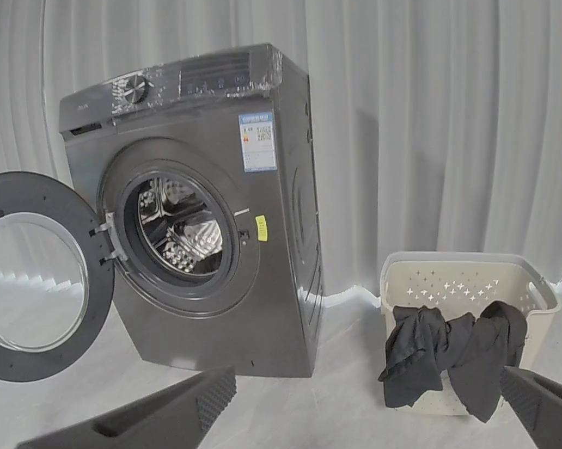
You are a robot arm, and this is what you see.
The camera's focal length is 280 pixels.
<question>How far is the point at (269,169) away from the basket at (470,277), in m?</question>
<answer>0.575m</answer>
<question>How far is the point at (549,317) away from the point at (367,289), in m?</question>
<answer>0.764m</answer>
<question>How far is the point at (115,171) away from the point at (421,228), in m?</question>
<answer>0.970m</answer>
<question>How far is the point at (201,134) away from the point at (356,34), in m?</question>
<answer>0.608m</answer>
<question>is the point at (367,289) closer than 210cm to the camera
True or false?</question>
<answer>true</answer>
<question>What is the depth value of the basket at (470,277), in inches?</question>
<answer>24.5in</answer>
